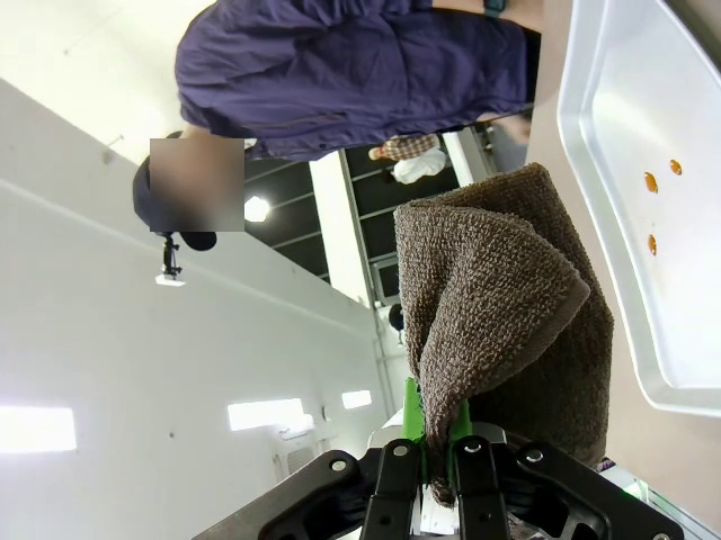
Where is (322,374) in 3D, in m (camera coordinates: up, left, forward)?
(-0.934, 0.324, 4.086)

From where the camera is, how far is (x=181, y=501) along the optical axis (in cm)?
180.6

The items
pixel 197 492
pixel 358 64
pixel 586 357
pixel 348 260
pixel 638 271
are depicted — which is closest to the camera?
pixel 586 357

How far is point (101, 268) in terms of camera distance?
180.7 centimetres

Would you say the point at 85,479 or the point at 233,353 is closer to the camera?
the point at 85,479

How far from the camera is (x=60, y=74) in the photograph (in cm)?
239.7

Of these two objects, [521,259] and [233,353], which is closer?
[521,259]

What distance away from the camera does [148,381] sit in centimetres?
190.4

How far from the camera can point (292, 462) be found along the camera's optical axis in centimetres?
298.8

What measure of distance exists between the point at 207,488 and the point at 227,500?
0.186 meters

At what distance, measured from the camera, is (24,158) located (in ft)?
4.643

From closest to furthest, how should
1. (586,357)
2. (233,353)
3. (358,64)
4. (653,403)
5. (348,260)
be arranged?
1. (586,357)
2. (653,403)
3. (358,64)
4. (233,353)
5. (348,260)

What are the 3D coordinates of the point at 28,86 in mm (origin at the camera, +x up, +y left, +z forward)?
(1565, 2600, 2244)

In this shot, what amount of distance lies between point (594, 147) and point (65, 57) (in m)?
3.606

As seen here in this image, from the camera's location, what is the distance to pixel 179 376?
7.049 ft

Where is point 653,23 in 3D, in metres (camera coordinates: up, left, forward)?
(0.188, -0.217, 0.195)

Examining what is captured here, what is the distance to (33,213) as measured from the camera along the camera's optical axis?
1.437 meters

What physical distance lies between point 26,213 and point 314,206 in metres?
5.525

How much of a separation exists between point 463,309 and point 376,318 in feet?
20.971

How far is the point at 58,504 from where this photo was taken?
3.708 feet

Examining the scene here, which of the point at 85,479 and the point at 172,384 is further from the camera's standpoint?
the point at 172,384

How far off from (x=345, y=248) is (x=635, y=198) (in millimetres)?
6351

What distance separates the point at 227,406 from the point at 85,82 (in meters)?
2.853
